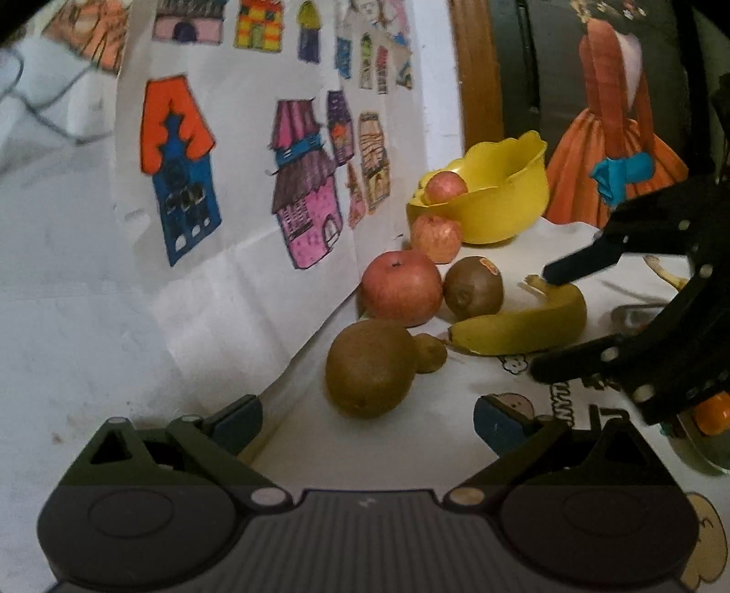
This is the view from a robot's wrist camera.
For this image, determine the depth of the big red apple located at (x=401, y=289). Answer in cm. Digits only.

26

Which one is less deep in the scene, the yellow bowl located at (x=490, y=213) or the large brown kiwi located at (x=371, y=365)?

large brown kiwi

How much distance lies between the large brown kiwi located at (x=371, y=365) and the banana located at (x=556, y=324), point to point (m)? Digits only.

0.15

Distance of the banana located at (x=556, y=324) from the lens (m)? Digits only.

0.23

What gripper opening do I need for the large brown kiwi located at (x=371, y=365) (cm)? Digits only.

5

